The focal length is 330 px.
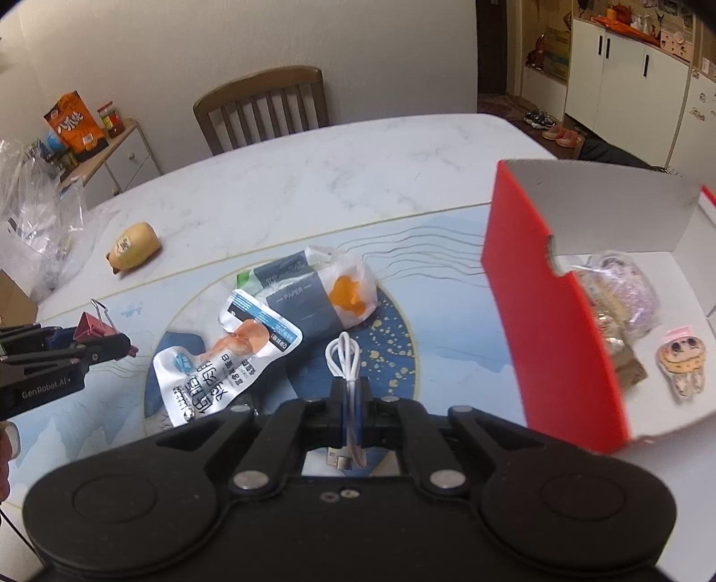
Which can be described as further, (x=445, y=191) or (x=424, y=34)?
(x=424, y=34)

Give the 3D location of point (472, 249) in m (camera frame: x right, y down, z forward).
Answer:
(0.119, -0.056, 0.311)

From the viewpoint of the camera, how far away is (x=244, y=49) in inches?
32.30

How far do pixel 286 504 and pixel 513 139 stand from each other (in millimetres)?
568

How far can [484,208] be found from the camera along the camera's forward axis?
34.7 centimetres

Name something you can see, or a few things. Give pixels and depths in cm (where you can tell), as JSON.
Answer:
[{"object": "white snack pouch", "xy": [224, 358], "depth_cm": 22.7}, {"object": "pink wrapped packet", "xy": [622, 295], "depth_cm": 20.3}, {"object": "blue patterned mat", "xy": [394, 353], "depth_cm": 25.5}, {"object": "bundled white USB cable", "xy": [345, 358]}, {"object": "red-and-white box", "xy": [551, 322], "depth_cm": 16.8}, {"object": "tissue pack", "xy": [313, 291], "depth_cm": 24.0}]

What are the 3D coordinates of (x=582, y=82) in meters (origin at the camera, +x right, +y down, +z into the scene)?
(1.578, -1.531, 1.471)

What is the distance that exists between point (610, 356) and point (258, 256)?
0.340m

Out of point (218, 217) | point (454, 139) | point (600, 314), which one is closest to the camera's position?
point (600, 314)

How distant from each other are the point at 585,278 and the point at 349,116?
1.104 meters

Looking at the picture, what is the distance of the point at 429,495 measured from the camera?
0.052 m

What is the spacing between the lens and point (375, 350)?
0.852ft

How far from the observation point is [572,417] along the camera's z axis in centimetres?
13.8

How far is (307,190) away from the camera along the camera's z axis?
41.3cm

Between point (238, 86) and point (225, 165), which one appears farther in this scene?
point (238, 86)

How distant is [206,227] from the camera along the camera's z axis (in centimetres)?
40.1

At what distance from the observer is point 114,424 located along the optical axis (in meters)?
0.244

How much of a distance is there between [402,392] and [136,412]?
23.8cm
